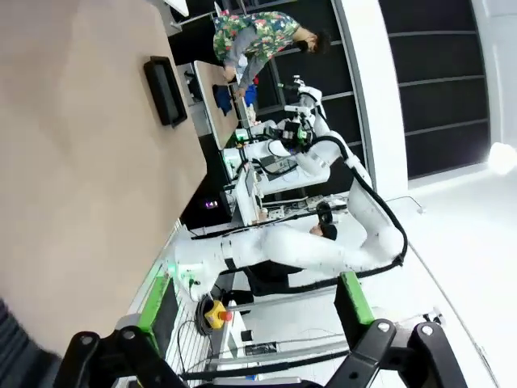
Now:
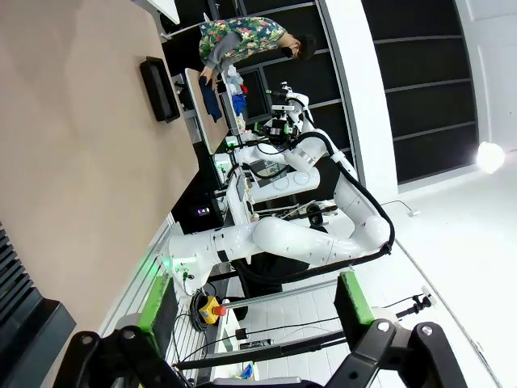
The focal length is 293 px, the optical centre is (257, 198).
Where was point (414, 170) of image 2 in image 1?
[425, 166]
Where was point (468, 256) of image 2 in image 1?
[476, 257]
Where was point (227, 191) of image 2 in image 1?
[236, 186]
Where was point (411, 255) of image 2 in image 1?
[419, 254]
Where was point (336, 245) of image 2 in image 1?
[347, 255]
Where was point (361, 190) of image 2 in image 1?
[375, 198]
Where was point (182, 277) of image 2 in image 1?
[188, 284]
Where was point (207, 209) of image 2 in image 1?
[215, 203]
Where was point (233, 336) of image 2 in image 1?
[239, 338]
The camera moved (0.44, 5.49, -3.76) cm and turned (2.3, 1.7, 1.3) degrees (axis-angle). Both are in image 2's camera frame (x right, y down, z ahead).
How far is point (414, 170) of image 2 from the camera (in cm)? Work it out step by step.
Match in image 1: (425, 166)
Lens distortion: too large to triangulate
Depth ≈ 484.2 cm
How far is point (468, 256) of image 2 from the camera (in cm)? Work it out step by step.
Match in image 1: (476, 257)
Lens distortion: too large to triangulate
Depth ≈ 294.2 cm
